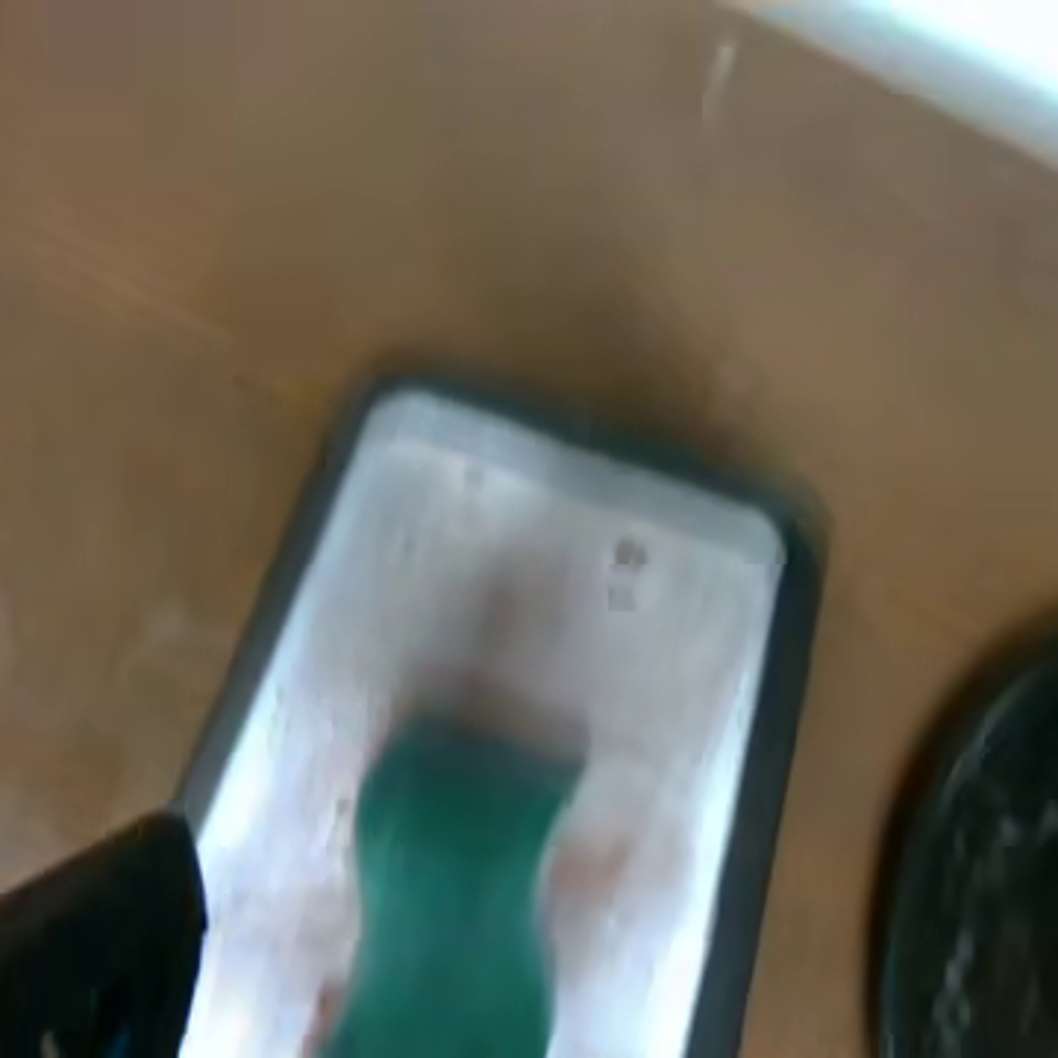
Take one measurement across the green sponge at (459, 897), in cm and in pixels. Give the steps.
Actual span ≈ 5.7 cm
Edge pixels: (359, 884), (537, 908)
Span in the image = √((537 - 359)² + (908 - 884)²) = 180 px
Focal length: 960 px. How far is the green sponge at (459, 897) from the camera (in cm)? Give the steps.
Depth = focal length · actual span / span in the image = 960 · 5.7 / 180 = 30.4 cm
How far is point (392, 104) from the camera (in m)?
0.428
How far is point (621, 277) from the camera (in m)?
0.428
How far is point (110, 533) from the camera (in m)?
0.335
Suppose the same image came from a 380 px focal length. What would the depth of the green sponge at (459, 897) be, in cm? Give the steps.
Depth = focal length · actual span / span in the image = 380 · 5.7 / 180 = 12.0 cm
